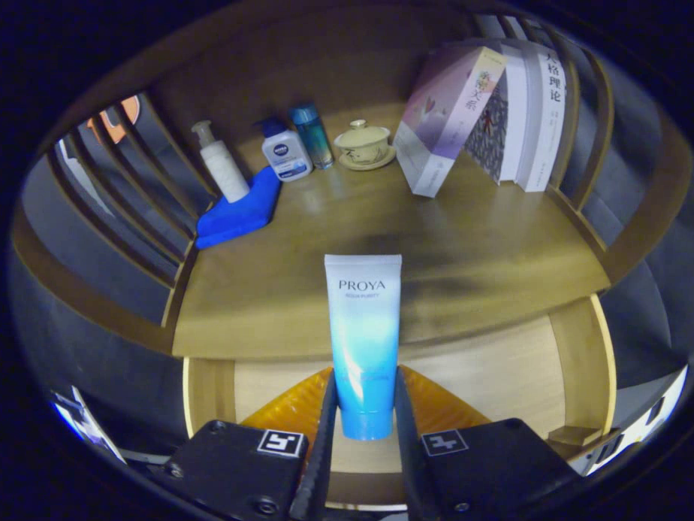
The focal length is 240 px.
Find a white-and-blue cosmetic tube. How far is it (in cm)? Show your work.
Location: (363, 330)
Edges: (331, 347), (397, 347)
Size in pixels = 397 - 331 = 66 px
Actual size ≈ 3.5 cm
Depth = focal length × actual size / size in pixels = 240 × 3.5 / 66 = 12.7 cm
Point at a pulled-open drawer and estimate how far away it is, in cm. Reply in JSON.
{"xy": [505, 368], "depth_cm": 25.0}
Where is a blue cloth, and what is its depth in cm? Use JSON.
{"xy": [242, 210], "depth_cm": 31.2}
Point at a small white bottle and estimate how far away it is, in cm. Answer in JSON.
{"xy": [285, 152], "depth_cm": 31.3}
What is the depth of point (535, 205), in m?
0.24
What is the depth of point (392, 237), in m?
0.25
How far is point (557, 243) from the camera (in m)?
0.20
